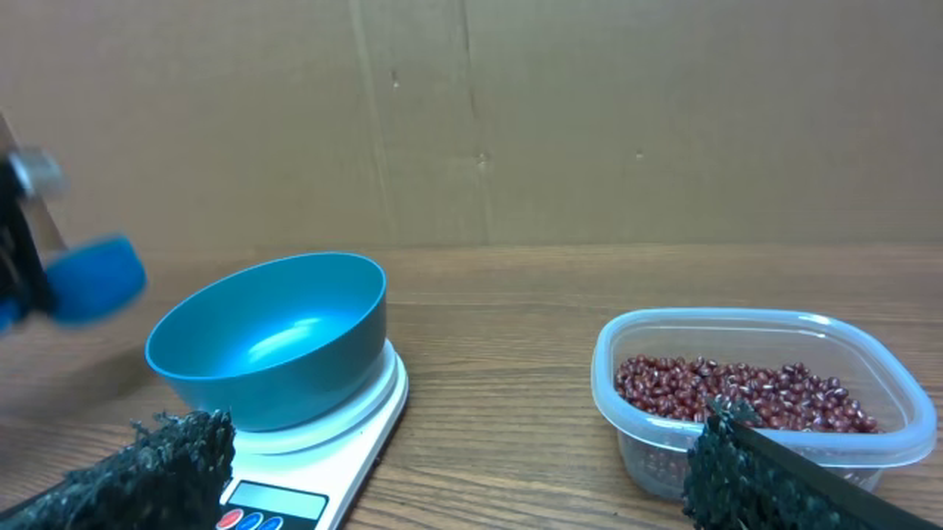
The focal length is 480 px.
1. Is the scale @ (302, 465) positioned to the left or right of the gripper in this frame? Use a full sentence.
Horizontally, the scale @ (302, 465) is offset from the gripper to the left.
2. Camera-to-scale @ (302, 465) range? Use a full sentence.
The picture puts the scale @ (302, 465) at a depth of 12.1 inches.
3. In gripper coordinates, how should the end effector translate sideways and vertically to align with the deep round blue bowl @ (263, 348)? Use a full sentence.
The sideways and vertical offset from the gripper's axis to the deep round blue bowl @ (263, 348) is 6.9 inches to the left and 6.3 inches down.
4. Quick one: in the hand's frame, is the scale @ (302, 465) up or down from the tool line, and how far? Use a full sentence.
For the arm to point straight at the scale @ (302, 465), its up/down shift in gripper coordinates is 7.0 inches down.
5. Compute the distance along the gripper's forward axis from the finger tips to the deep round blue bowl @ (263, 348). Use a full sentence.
The along-axis distance from the fingertips to the deep round blue bowl @ (263, 348) works out to 10.3 inches.
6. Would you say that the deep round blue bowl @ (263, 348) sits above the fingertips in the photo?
Yes.
